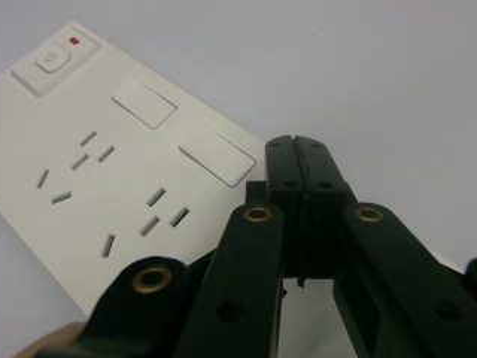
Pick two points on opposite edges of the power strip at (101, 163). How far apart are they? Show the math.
True size ≈ 8.4 cm
Endpoints: (18, 234), (185, 93)
Size in pixels = √((185 - 18)² + (234 - 93)²) = 219 px
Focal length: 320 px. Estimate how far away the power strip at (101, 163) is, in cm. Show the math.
Distance from the camera = focal length × true size / size in pixels = 320 × 8.4 / 219 = 12.3 cm
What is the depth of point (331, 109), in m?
0.158
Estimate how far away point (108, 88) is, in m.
0.146
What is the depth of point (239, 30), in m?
0.191
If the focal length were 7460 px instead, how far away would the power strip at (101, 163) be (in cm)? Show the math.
Distance from the camera = focal length × true size / size in pixels = 7460 × 8.4 / 219 = 286.1 cm
